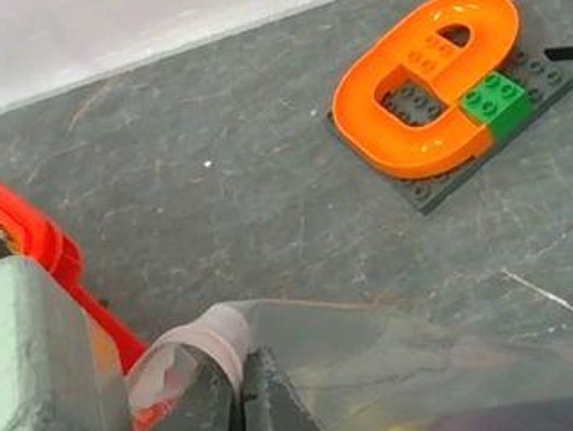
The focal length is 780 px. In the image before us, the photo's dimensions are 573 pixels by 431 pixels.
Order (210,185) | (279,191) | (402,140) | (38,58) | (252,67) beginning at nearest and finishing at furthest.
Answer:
(402,140), (279,191), (210,185), (252,67), (38,58)

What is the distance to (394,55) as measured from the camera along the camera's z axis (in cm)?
57.3

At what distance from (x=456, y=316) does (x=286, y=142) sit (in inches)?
8.56

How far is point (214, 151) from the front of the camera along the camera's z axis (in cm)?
65.6

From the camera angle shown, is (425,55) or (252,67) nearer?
(425,55)

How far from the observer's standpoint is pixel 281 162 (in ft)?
2.005

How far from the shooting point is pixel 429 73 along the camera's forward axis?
21.51 inches

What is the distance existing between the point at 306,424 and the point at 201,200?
535mm

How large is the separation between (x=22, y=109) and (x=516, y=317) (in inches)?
23.82

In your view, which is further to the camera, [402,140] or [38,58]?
[38,58]

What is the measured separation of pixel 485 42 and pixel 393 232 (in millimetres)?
141

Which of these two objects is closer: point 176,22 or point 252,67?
point 252,67

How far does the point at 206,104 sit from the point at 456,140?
0.261 metres

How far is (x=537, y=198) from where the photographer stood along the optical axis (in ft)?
1.596

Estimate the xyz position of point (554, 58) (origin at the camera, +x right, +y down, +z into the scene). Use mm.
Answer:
(176, -102, 532)

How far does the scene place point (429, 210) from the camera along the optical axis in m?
0.518

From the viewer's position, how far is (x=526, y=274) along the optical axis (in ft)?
1.512

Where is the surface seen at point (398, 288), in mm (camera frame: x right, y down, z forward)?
(70, 47, 497)

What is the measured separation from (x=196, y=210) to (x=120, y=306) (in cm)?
9.7

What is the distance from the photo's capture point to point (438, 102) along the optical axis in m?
0.549

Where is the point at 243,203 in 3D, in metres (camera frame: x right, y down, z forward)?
(-0.034, -0.008, 0.606)

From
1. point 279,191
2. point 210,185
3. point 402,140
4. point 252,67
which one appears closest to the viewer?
point 402,140

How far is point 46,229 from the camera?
0.974ft
